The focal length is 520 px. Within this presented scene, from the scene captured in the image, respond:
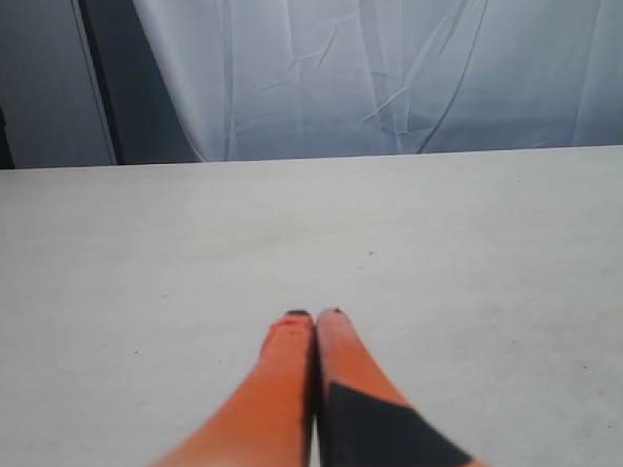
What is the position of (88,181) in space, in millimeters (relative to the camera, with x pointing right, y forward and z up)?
(-280, 657, 66)

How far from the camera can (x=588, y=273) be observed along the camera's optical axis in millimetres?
464

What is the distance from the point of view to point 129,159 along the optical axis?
3.482ft

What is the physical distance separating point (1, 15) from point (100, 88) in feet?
0.62

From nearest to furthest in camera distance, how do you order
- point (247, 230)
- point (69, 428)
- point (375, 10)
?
point (69, 428) → point (247, 230) → point (375, 10)

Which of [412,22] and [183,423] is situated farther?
[412,22]

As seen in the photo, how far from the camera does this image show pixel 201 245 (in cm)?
52.5

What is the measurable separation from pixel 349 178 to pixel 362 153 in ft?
0.52

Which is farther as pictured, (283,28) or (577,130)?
(577,130)

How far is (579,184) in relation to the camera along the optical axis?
61.2 centimetres

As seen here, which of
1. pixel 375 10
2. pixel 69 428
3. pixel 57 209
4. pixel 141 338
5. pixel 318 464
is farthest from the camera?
pixel 375 10

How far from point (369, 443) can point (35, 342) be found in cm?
41.3

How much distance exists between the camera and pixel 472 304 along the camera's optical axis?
17.12 inches

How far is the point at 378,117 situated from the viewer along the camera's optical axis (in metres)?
0.76

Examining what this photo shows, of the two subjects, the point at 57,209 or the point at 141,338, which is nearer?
the point at 141,338

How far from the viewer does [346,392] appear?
0.274 ft

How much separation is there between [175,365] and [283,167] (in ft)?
1.14

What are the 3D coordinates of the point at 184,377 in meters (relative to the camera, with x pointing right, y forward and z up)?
(-0.090, 0.377, -0.102)

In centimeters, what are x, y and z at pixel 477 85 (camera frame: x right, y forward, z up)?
(23.6, 73.6, 21.1)

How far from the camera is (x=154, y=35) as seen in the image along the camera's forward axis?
68.9 cm

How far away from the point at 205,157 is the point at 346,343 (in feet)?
2.29

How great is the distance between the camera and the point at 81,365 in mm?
389

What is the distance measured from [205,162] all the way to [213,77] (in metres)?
0.12
